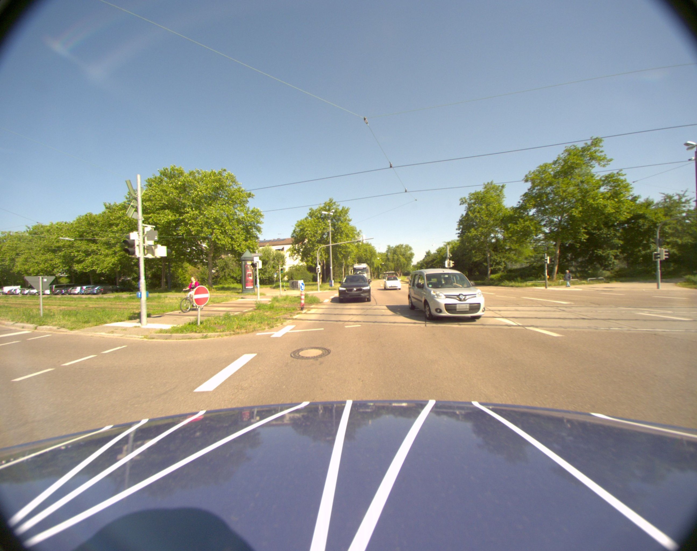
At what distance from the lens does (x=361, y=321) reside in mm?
8885

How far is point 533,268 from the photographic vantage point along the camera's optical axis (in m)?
37.8

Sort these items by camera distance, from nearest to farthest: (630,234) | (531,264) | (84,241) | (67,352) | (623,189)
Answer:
(67,352) < (623,189) < (630,234) < (531,264) < (84,241)

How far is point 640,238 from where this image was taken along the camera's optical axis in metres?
28.6

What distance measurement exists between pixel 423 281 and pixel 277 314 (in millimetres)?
6812

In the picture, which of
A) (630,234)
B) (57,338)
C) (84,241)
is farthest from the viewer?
(84,241)

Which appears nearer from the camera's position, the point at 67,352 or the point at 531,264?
the point at 67,352

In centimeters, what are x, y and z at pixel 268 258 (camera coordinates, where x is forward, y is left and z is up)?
(5102, 1700, 408)

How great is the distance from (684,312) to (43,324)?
23.5 m

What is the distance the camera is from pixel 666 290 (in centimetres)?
1764

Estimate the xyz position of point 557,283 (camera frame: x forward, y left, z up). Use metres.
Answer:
(24.72, -20.94, -0.56)

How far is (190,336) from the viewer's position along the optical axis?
6710 mm

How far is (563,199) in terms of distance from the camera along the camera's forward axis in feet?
91.2

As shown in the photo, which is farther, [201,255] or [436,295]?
[201,255]

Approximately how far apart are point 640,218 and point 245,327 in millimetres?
41411

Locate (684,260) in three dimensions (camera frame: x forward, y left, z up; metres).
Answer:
(27.42, -37.46, 1.99)

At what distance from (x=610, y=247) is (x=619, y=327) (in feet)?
116

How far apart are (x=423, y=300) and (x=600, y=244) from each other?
37.3 meters

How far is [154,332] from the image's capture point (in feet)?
25.6

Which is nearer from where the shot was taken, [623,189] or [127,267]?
[623,189]

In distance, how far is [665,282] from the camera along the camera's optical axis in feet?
71.1

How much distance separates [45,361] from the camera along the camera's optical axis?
17.5ft

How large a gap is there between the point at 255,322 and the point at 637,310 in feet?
47.4
